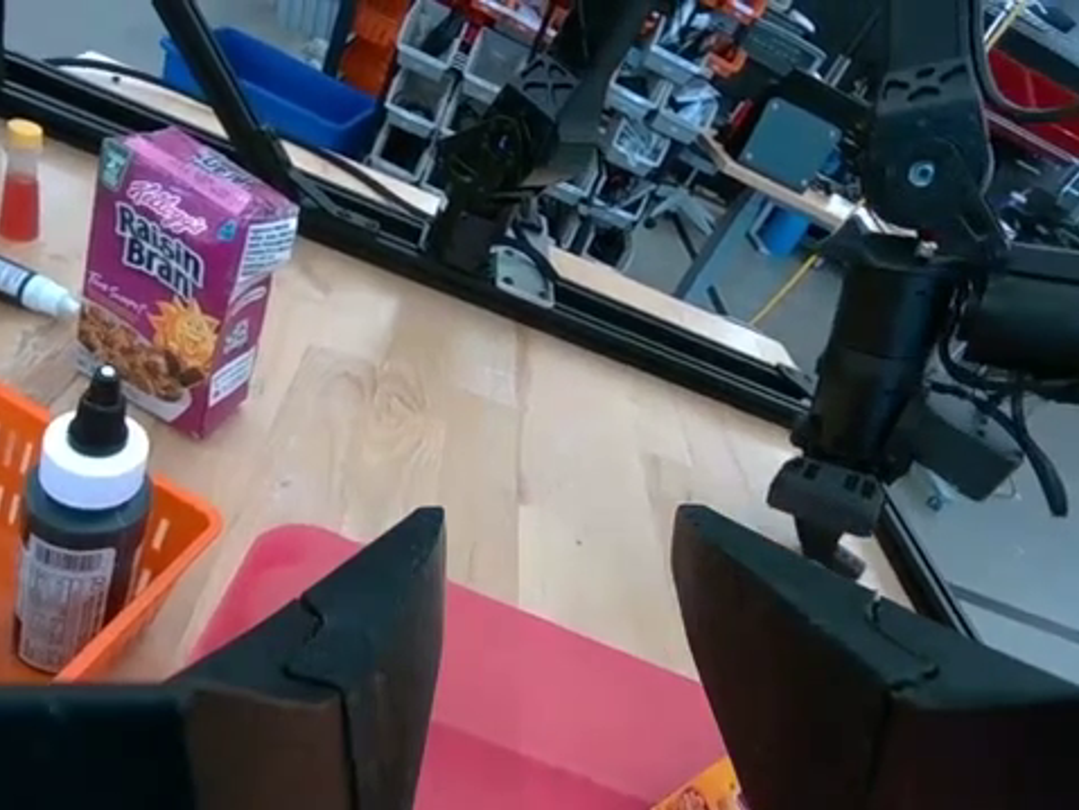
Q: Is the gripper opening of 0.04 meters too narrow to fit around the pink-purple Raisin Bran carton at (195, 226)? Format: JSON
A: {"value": true}
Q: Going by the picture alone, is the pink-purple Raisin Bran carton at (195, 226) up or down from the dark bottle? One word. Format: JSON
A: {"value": "up"}
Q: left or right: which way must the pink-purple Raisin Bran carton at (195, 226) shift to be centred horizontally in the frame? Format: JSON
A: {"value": "right"}
